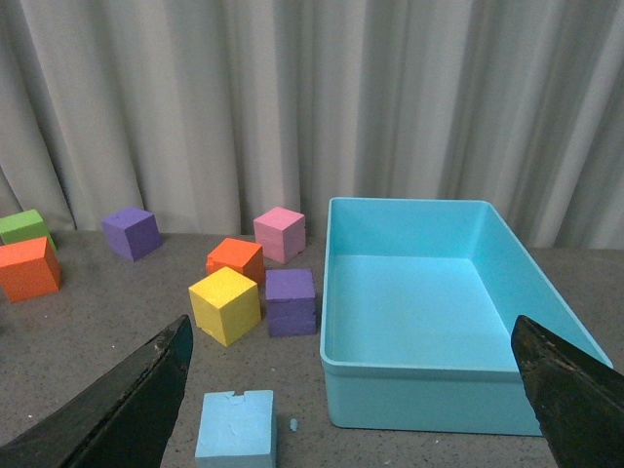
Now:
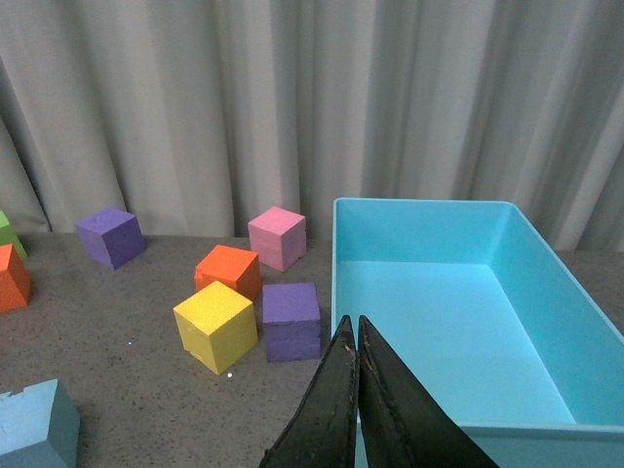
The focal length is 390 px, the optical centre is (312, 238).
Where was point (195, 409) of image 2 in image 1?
[206, 372]
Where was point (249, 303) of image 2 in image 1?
[254, 284]
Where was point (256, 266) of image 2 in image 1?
[261, 256]
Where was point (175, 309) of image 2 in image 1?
[191, 288]
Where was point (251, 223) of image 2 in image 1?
[256, 220]
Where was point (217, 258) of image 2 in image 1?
[226, 248]
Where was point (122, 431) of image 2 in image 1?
hidden
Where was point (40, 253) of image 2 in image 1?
[67, 247]
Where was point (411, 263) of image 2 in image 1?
[400, 257]
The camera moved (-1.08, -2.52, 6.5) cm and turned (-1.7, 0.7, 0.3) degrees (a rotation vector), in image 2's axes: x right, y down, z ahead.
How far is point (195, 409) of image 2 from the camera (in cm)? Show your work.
Match in image 1: (206, 372)
Lens distortion: small
Without the rotation = (206, 372) rotated by (1.7, -0.7, -0.3) degrees = (203, 360)
Parallax in y = 360 − 409 = -49 px
Pixels from centre = 360 − 238 = 122 px
Depth = (focal length × move down − pixels from centre × move ahead) / parallax = (390 × (-2.52) − 122 × 6.5) / (-49) = (-982.8 − 793) / (-49) = -1775.8 / (-49) = 36.2 cm
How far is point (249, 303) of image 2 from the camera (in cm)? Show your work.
Match in image 1: (254, 284)
Lens distortion: small
Without the rotation = (254, 284) rotated by (1.7, -0.7, -0.3) degrees = (250, 273)
Parallax in y = 273 − 303 = -30 px
Pixels from centre = 273 − 238 = 35 px
Depth = (focal length × move down − pixels from centre × move ahead) / parallax = (390 × (-2.52) − 35 × 6.5) / (-30) = (-982.8 − 227.5) / (-30) = -1210.3 / (-30) = 40.3 cm
